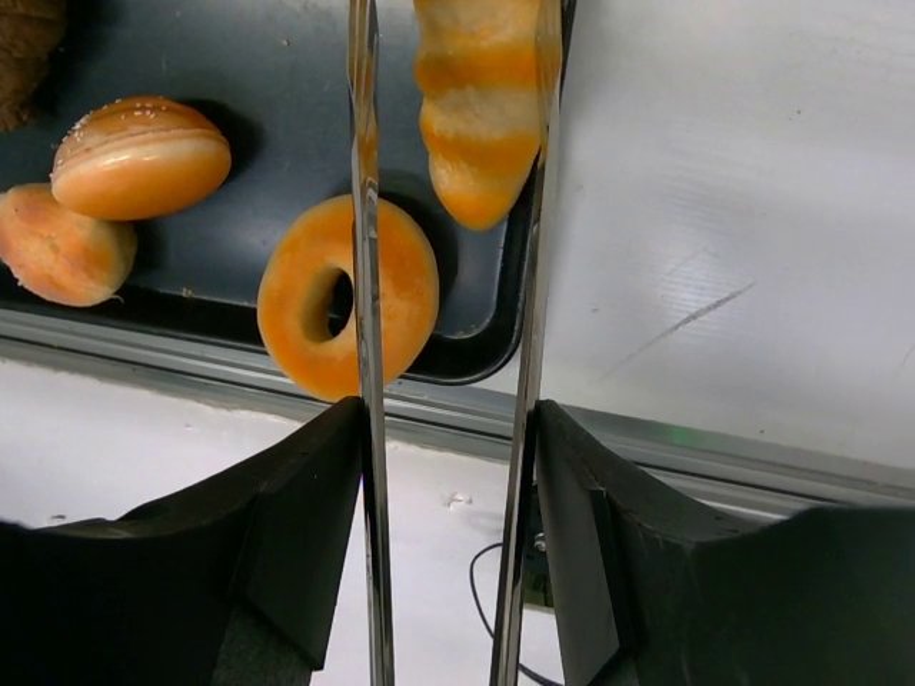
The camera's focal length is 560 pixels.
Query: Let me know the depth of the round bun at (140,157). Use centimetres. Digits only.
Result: 23.2
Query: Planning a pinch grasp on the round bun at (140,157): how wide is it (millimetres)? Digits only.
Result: 51
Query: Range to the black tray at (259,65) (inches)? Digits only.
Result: 9.9
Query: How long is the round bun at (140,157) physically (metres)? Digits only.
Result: 0.074
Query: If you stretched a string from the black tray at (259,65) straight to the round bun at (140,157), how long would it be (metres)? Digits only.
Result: 0.068
